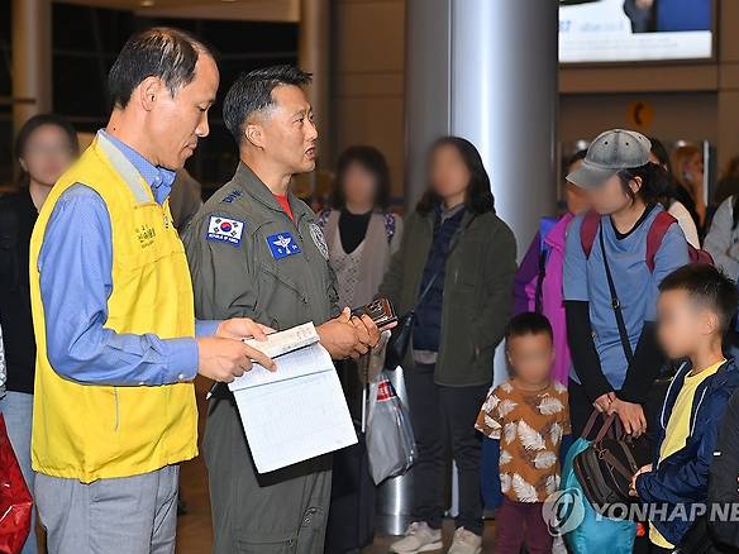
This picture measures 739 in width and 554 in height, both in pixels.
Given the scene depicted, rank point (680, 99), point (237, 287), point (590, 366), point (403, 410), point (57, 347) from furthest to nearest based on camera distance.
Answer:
point (680, 99) > point (403, 410) > point (590, 366) > point (237, 287) > point (57, 347)

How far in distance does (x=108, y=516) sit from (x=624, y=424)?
2.15 meters

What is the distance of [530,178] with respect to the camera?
6.09m

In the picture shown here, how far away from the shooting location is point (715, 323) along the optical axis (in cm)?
352

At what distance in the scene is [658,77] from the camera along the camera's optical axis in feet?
50.4

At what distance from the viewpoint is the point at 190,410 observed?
273cm

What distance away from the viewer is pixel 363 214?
6220 mm

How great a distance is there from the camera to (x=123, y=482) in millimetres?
2583

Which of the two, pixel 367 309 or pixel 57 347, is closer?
pixel 57 347

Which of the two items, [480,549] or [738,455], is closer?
[738,455]

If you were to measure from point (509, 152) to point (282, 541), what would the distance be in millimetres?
3285

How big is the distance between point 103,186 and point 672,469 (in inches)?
68.4

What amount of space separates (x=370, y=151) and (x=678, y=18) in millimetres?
10018

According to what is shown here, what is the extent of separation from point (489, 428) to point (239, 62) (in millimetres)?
17048

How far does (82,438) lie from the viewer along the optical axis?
2531mm

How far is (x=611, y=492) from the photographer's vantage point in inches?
150

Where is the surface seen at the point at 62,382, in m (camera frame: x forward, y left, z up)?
(2.56, 0.63, -0.22)

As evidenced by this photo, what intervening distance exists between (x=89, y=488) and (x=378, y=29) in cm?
1595

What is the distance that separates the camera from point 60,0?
18.7 meters

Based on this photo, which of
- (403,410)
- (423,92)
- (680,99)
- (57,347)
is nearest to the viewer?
(57,347)

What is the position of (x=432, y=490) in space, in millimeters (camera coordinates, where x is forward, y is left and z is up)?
(5598, -285, -969)

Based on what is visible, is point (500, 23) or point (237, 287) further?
point (500, 23)

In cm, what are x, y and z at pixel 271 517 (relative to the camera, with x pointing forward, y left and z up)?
(317, 25, -62)
